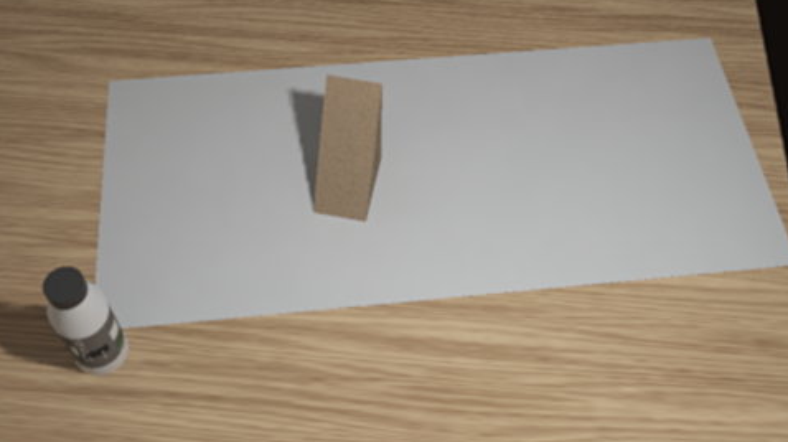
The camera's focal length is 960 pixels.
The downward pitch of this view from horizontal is 59°.
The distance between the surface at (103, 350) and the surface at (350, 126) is 280 mm.
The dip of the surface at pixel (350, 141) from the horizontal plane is 57°.
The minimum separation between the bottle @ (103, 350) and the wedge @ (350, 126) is 199 mm.
